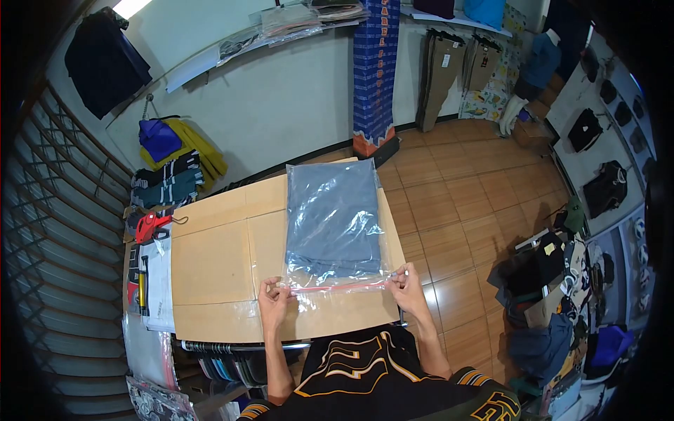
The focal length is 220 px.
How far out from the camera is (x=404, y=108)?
1.662 m

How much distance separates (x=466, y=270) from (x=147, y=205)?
2121 millimetres

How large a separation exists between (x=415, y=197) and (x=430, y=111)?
2.667 feet

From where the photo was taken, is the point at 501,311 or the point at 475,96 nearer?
the point at 501,311

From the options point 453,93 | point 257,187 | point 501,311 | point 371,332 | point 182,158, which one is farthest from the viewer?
point 453,93

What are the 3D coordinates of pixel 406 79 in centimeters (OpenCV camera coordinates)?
(61.5, -114.0, 145.9)

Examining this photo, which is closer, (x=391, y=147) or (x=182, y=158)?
(x=182, y=158)

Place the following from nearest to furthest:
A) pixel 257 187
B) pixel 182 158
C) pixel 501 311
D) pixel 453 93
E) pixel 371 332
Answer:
pixel 371 332
pixel 257 187
pixel 182 158
pixel 501 311
pixel 453 93

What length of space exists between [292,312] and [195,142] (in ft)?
4.533

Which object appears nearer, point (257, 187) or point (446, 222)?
point (257, 187)

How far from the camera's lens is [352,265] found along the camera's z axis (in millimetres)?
534

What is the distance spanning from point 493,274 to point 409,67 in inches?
70.35

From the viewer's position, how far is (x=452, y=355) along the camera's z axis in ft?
3.754

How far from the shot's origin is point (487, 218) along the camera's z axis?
1.489 metres

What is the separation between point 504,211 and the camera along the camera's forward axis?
1458 mm

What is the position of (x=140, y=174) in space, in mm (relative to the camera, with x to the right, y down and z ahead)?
(-1147, -244, 882)

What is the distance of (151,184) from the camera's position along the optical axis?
2.858ft

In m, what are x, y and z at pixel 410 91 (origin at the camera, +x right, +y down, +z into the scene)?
(0.685, -1.094, 1.584)

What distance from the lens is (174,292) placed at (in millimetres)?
585

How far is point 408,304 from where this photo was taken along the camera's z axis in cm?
42.8

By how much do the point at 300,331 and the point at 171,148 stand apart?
1.415 metres

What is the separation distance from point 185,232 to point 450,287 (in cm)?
164.4

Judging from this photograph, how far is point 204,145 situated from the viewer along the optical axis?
4.450 feet
